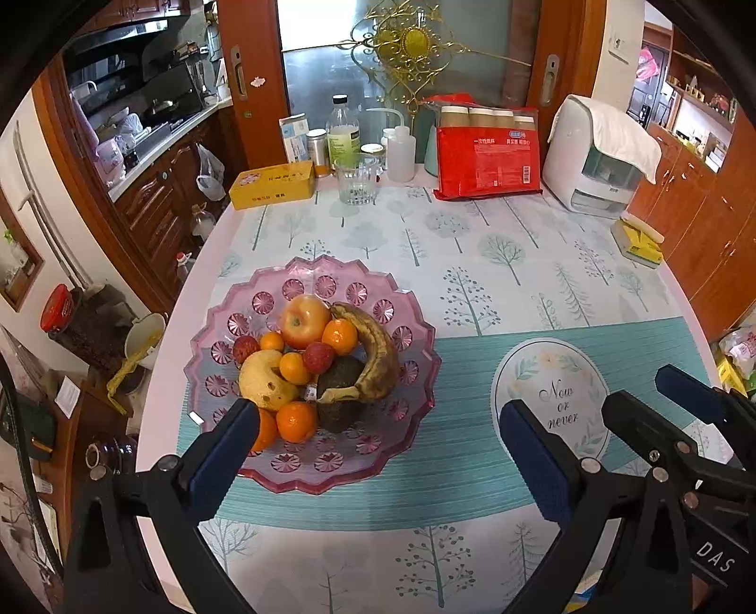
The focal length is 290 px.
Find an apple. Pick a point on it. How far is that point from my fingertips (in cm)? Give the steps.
Where the fingertips would meet: pixel (375, 396), depth ≈ 13.1 cm
Apple: pixel (305, 321), depth ≈ 31.3 cm
Forward = object depth - fingertip depth = 31.3 - 13.1 = 18.2 cm
Right of the fingertips ≈ -7.7 cm
Down from the fingertips ≈ -3.3 cm
Total distance = √(forward² + right² + down²) = √(18.2² + (-7.7)² + (-3.3)²) = 20.0 cm
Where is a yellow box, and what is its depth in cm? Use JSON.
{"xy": [273, 184], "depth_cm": 52.7}
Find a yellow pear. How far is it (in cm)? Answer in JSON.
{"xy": [265, 378], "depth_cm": 27.0}
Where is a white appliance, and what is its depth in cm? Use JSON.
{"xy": [596, 156], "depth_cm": 42.4}
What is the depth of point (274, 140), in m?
0.59
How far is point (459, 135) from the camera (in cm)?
45.6
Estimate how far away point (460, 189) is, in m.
0.53
